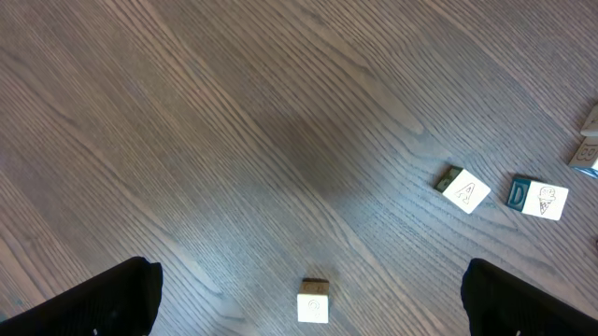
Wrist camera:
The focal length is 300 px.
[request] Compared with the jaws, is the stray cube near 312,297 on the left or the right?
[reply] The answer is right.
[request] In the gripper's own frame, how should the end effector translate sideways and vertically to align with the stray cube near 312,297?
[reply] It's 1.3 centimetres right and 17.5 centimetres down.
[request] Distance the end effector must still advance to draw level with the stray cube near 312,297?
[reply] Roughly 14.3 centimetres ahead of the tips.
